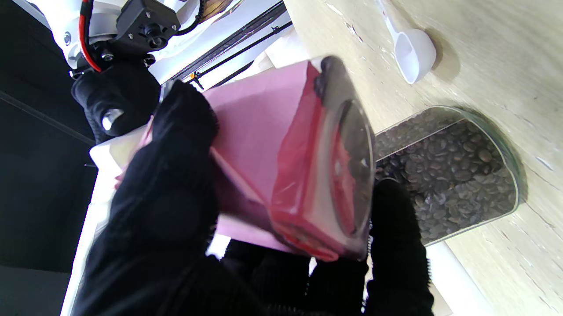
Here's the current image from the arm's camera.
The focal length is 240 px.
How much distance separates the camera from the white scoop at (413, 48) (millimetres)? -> ~210 millimetres
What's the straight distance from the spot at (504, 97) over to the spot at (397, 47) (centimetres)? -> ~10 centimetres
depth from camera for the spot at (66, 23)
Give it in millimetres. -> ~202 millimetres
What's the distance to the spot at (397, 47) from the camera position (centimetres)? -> ~24 centimetres
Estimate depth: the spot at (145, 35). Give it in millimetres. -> ~206 millimetres
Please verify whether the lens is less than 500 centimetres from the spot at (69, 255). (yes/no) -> yes
